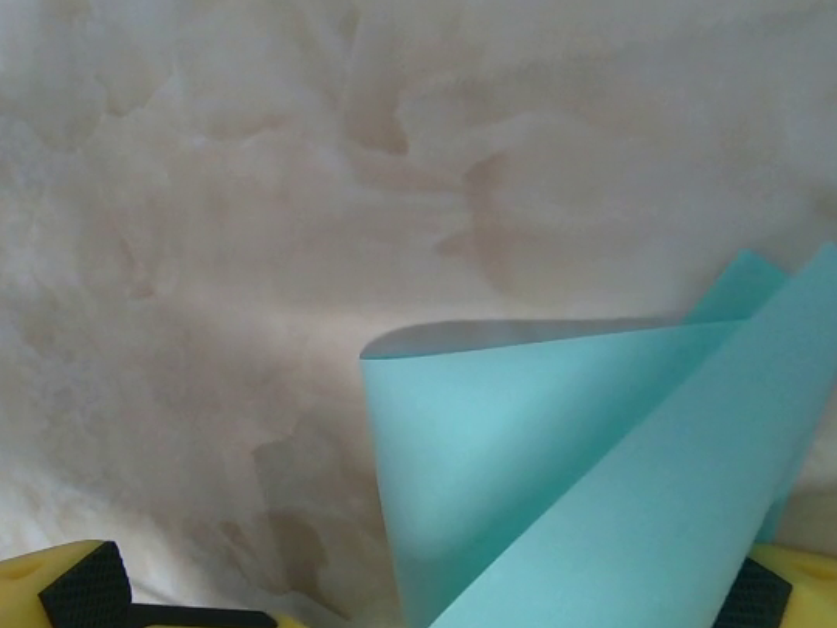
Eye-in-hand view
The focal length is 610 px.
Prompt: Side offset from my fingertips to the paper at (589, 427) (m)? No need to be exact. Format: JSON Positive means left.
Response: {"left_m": -0.03}

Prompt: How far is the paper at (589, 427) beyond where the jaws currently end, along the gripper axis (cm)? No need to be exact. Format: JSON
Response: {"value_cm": 1}

